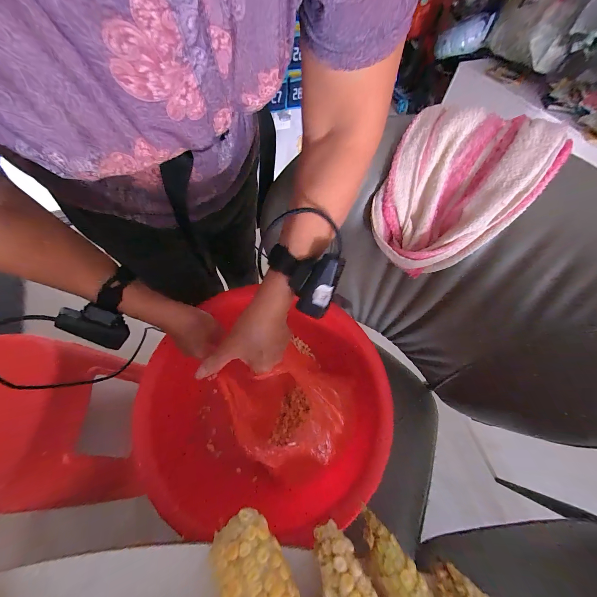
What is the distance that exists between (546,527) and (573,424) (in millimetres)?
535

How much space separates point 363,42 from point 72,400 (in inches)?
29.59

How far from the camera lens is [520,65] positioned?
146.0 centimetres

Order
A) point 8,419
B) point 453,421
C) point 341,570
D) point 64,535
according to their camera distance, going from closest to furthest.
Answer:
1. point 341,570
2. point 8,419
3. point 64,535
4. point 453,421

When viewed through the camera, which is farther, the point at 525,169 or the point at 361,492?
the point at 361,492

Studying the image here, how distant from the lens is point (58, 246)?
0.892 feet

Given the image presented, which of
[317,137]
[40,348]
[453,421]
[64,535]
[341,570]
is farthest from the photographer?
[453,421]

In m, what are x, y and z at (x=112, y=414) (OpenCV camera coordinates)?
(-0.432, 0.268, 0.597)

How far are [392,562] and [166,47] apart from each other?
312 millimetres

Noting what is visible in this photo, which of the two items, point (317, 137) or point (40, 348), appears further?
point (40, 348)

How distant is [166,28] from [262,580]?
0.29 metres

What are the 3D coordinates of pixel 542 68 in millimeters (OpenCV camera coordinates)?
(1304, -1229, 1382)

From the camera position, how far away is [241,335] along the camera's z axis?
0.991 ft

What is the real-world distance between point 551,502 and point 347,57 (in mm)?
1086

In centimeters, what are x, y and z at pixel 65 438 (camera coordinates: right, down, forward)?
(-46.6, 28.0, 51.7)

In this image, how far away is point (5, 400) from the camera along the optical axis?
494mm

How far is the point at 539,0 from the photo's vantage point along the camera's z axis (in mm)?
1346

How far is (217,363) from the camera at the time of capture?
316 mm

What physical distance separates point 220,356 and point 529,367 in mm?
419

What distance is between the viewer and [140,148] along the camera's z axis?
0.21 m

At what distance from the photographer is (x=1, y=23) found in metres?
0.12

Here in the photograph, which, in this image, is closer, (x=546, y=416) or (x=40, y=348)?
(x=546, y=416)

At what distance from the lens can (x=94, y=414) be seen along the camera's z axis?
0.57m
